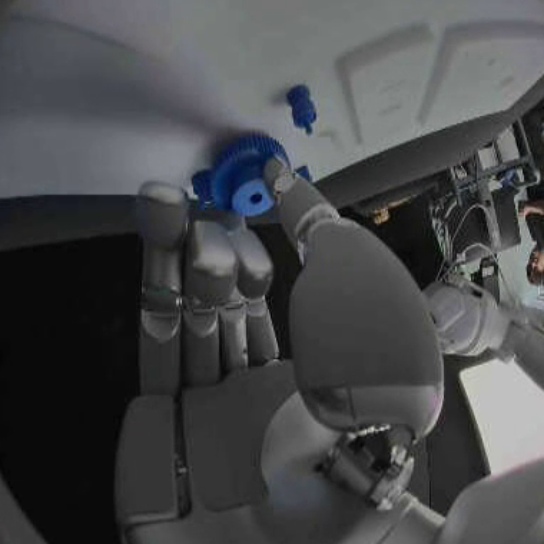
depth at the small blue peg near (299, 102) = 83 millimeters
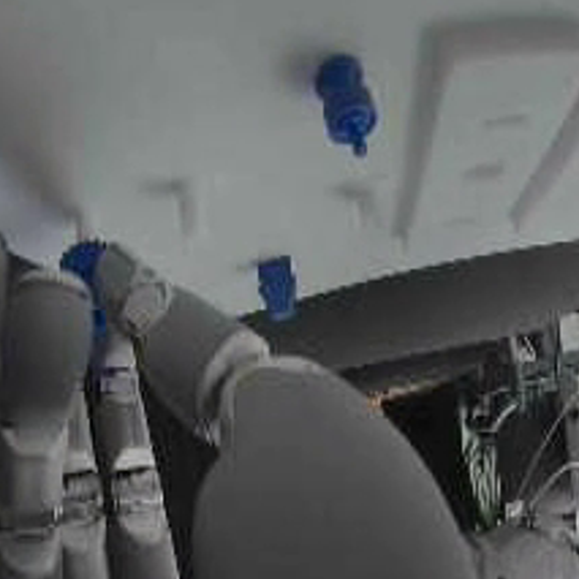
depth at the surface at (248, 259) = 194 millimeters
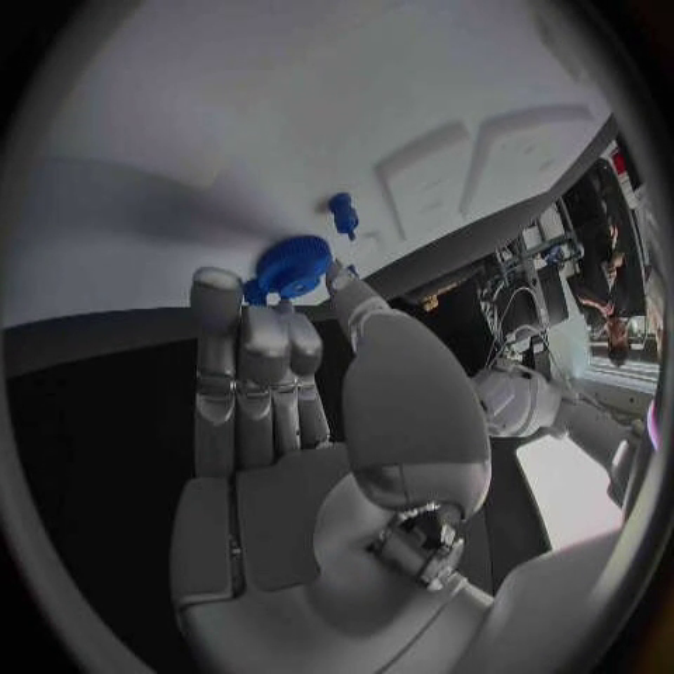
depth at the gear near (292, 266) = 123 millimeters
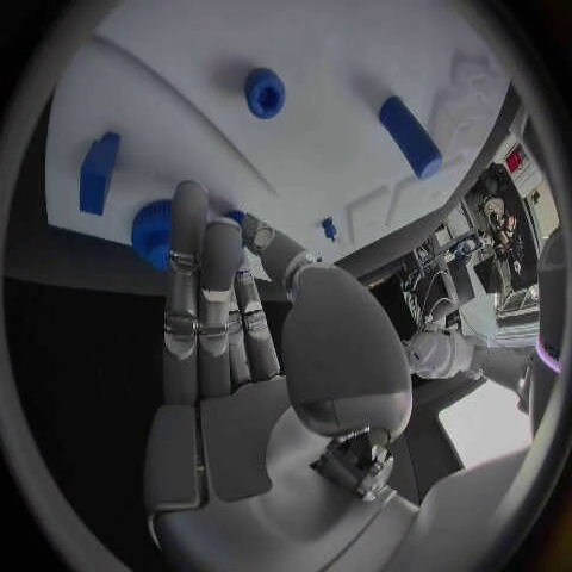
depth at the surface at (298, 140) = 80 millimeters
